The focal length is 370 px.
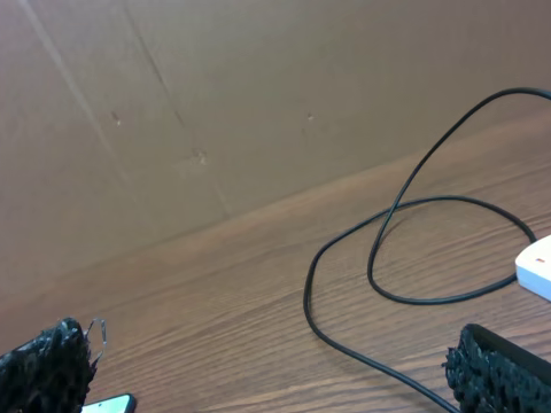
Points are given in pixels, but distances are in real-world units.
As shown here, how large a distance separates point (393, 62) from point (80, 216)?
596 millimetres

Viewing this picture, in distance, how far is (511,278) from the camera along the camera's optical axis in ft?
1.02

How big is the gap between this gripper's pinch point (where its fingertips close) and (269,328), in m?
0.30

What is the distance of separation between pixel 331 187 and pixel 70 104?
0.44 metres

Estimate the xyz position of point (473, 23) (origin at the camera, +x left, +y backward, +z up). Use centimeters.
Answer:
(-28.2, -52.4, 26.1)

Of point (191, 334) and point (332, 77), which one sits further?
point (332, 77)

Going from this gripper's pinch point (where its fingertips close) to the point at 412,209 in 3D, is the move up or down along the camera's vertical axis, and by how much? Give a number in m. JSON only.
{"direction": "up", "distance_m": 0.031}

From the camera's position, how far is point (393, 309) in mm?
337

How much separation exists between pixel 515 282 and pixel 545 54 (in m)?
0.41

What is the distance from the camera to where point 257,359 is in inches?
13.75

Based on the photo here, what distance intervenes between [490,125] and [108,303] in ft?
2.13

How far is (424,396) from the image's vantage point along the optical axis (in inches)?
10.17

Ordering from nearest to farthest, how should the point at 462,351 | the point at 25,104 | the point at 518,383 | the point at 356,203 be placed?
the point at 518,383
the point at 462,351
the point at 356,203
the point at 25,104

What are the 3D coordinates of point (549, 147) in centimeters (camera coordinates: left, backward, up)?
(-34.3, -46.0, 7.4)

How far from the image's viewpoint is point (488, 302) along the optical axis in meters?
0.30

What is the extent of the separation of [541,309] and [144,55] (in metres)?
0.58

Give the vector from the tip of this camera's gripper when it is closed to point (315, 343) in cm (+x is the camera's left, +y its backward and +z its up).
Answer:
(-3.6, -24.4, -9.0)

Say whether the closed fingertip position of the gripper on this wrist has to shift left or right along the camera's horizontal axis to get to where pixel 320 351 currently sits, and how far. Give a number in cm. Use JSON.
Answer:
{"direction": "right", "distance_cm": 4.0}

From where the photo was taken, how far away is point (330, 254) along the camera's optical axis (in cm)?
45.1

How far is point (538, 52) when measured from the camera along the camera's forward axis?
53.4 centimetres

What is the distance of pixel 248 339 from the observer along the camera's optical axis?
0.38m

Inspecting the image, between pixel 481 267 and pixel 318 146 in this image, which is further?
pixel 318 146

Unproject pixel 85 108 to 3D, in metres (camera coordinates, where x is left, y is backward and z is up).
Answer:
(0.308, -0.603, 0.159)

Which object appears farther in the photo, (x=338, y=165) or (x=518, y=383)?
(x=338, y=165)

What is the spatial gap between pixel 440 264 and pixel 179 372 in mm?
280

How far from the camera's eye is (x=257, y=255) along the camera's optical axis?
20.34 inches

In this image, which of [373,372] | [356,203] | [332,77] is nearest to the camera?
[373,372]
